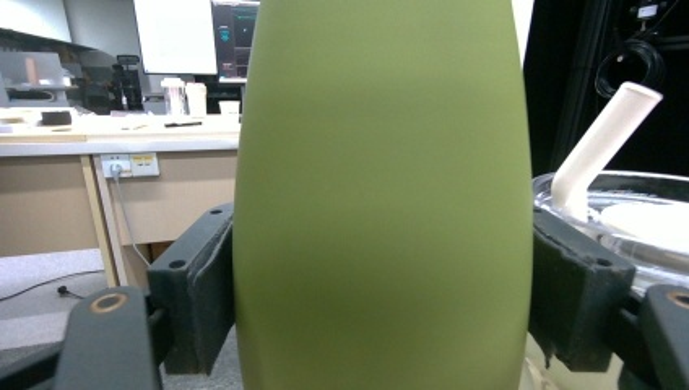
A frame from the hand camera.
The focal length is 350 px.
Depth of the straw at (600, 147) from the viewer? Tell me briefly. The estimated depth of the straw at (600, 147) from the camera is 5.1 inches.
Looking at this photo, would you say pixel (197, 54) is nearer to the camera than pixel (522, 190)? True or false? false
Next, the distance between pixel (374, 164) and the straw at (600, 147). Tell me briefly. The distance from pixel (374, 164) to the straw at (600, 147) is 4.4 inches.
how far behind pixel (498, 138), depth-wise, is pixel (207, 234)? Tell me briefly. Behind pixel (498, 138), at a greater camera distance, sits pixel (207, 234), by 0.8 inches.
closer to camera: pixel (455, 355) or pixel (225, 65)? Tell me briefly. In the depth comparison of pixel (455, 355) and pixel (225, 65), the closer one is pixel (455, 355).
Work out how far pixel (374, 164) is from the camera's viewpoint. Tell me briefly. Pixel (374, 164) sits 2.4 inches from the camera.
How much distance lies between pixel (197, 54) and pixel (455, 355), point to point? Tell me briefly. Measured point to point, pixel (197, 54) and pixel (455, 355) are 155.4 inches apart.
